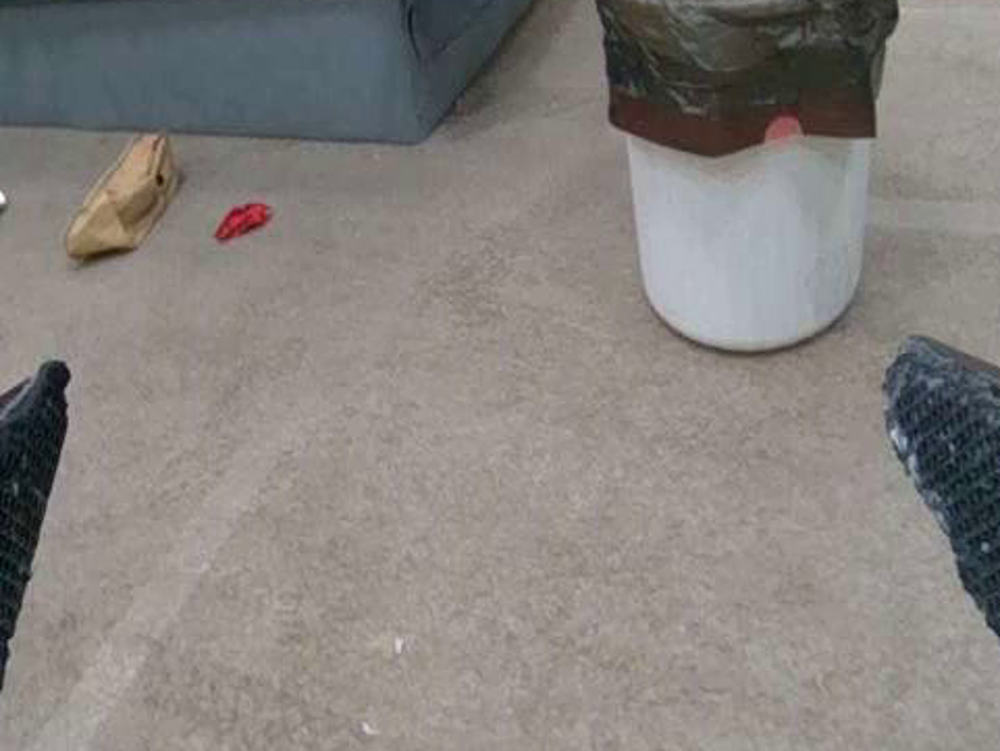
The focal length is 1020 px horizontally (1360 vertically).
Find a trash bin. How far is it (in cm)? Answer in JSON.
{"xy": [776, 179], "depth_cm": 76.7}
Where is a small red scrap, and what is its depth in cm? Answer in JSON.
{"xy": [250, 217], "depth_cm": 115.9}
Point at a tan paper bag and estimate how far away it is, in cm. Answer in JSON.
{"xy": [119, 211], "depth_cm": 117.6}
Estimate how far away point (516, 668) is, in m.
0.66
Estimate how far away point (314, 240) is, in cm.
110.0
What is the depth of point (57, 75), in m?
1.48
